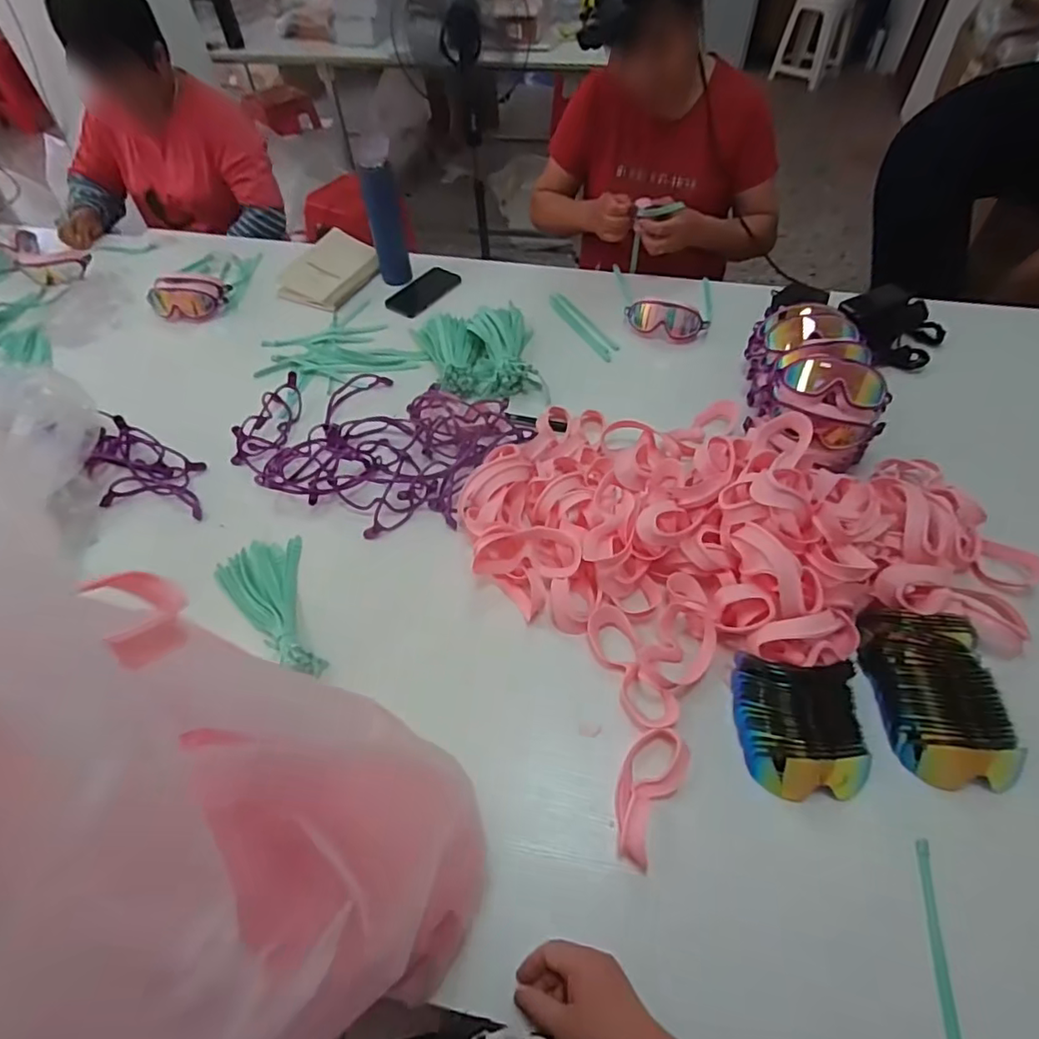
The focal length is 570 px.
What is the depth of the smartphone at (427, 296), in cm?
118.4
